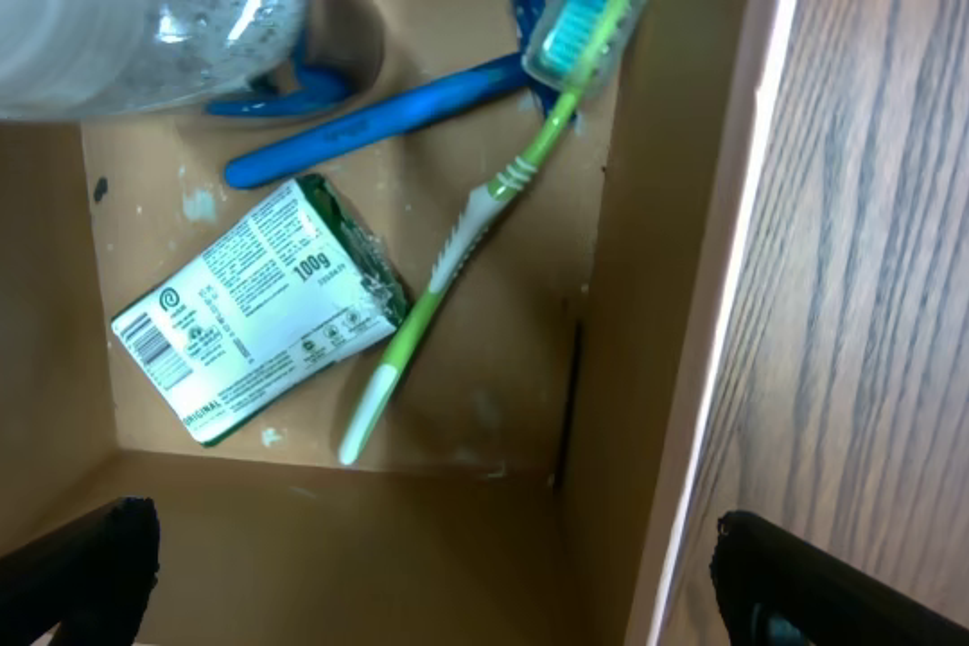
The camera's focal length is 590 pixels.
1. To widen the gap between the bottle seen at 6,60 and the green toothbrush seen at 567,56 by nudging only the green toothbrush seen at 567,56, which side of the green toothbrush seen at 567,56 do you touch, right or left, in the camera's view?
left
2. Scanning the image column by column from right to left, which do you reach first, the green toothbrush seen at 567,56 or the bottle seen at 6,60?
the green toothbrush
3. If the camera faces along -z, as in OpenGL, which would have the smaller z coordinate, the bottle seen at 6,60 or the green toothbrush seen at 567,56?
the green toothbrush
